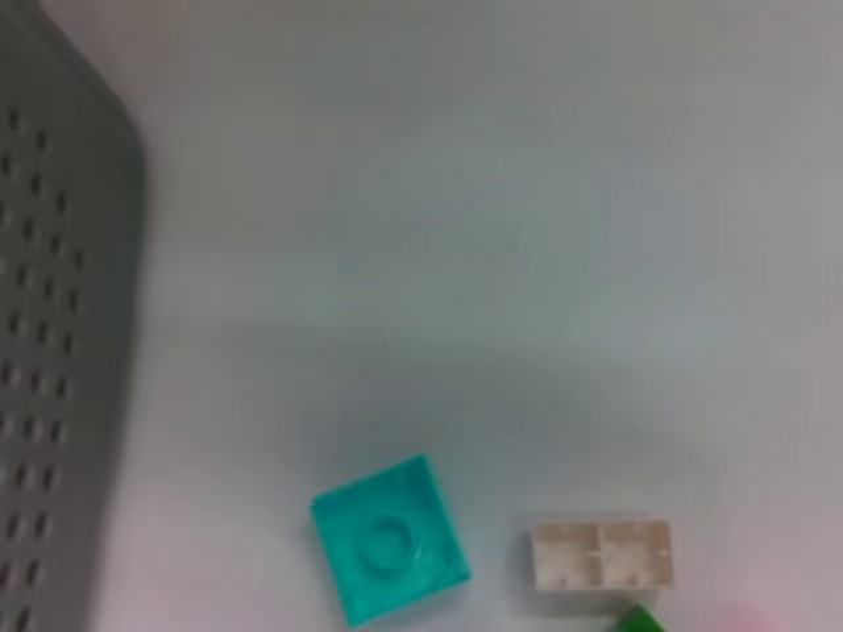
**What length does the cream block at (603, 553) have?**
31 millimetres

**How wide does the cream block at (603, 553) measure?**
15 millimetres

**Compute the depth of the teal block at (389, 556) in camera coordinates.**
195 millimetres

